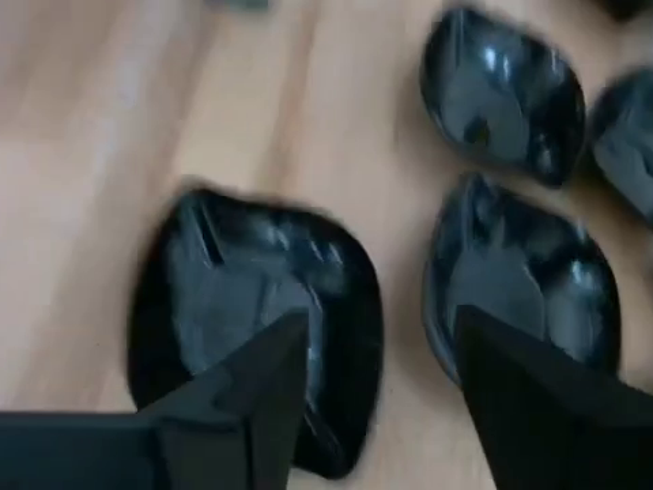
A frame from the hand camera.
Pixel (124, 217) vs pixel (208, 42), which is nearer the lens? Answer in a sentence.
Measured from the camera, the closer of pixel (124, 217) and pixel (208, 42) is pixel (124, 217).

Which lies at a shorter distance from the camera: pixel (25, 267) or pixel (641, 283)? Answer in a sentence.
Of pixel (25, 267) and pixel (641, 283), the camera is closer to pixel (25, 267).

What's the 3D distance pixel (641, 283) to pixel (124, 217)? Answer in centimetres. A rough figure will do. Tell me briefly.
Straight-line distance, pixel (641, 283) to pixel (124, 217): 23 cm.

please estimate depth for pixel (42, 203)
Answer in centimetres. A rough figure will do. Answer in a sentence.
Looking through the camera, pixel (42, 203) is about 17 cm away.

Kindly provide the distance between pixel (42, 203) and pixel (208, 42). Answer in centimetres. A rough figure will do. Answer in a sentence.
Measured in 3D, the distance from pixel (42, 203) to pixel (208, 42) is 10 cm.

